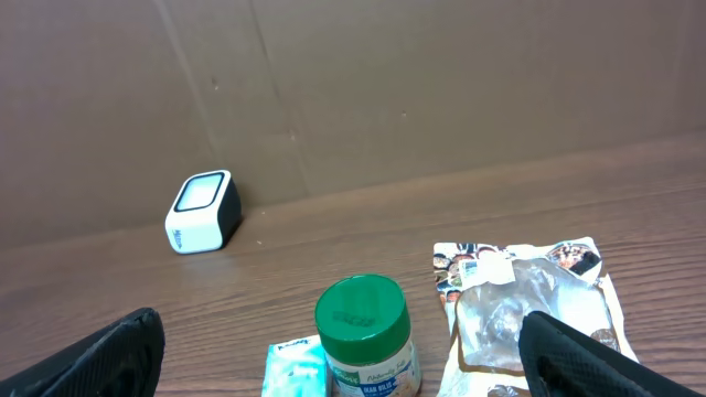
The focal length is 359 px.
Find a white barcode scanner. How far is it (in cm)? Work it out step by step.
Pixel: (203, 212)
Edges: (165, 218), (241, 206)
Size in pixels = sqrt((241 - 165)**2 + (218 - 206)**2) = 77 px
True size ~ 11.6 cm
Distance from the camera = focal length * true size / size in pixels = 359 * 11.6 / 77 = 54.1 cm
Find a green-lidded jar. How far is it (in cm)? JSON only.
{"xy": [366, 330], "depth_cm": 22.6}
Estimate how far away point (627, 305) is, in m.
0.296
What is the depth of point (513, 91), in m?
0.541
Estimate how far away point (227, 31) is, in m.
0.543
